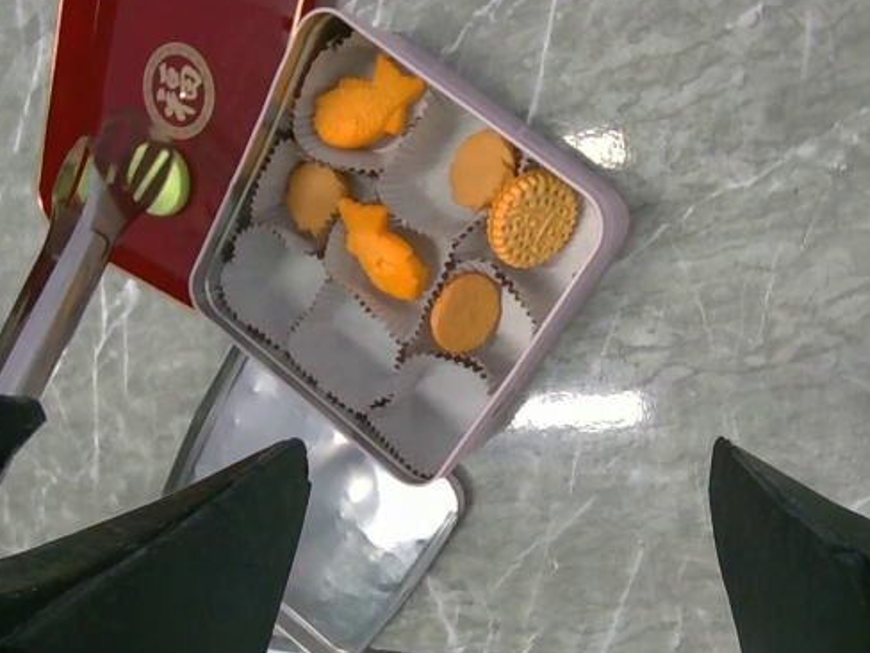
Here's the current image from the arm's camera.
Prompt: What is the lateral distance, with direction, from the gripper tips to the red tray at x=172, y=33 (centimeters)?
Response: 21.3 to the left

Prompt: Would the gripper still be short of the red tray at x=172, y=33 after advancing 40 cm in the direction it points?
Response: nope

